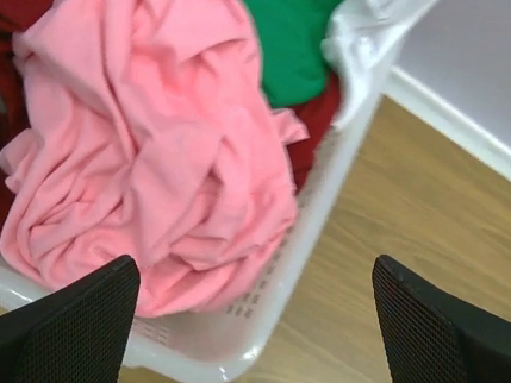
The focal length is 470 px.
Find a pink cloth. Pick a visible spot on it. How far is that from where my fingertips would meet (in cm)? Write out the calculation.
Where the fingertips would meet: at (252, 267), depth ≈ 14.9 cm
Pink cloth: at (151, 158), depth ≈ 24.9 cm
Ahead = object depth - fingertip depth = 24.9 - 14.9 = 10.0 cm
Right of the fingertips ≈ -5.8 cm
Down from the fingertips ≈ -4.6 cm
Distance = sqrt(ahead^2 + right^2 + down^2) = sqrt(10.0^2 + (-5.8)^2 + (-4.6)^2) = 12.4 cm
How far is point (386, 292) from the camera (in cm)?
13.5
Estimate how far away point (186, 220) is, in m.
0.276
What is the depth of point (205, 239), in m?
0.290
